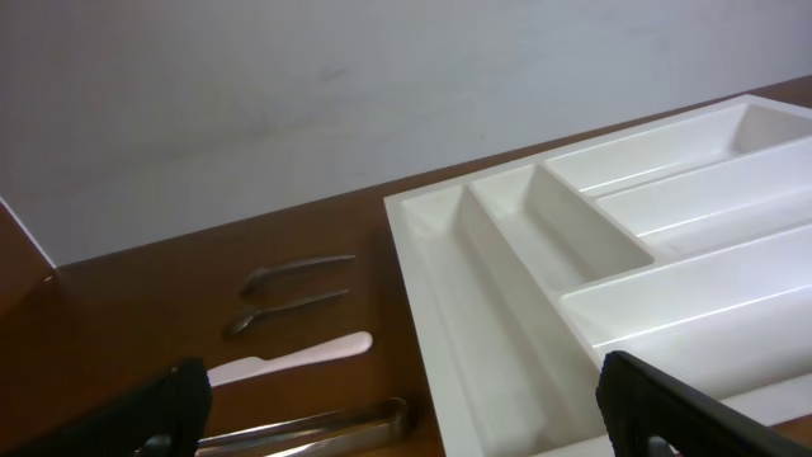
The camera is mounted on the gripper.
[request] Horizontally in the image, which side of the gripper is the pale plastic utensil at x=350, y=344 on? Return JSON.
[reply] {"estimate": "left"}
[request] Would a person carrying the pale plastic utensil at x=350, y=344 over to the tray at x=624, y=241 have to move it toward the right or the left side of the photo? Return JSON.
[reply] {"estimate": "right"}
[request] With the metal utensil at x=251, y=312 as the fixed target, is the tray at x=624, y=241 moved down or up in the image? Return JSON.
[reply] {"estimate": "down"}
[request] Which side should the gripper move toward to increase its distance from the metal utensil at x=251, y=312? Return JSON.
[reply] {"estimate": "right"}
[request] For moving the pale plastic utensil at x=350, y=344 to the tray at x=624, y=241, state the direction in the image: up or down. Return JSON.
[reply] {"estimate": "up"}
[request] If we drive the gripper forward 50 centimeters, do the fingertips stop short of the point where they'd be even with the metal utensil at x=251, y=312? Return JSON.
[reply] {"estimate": false}
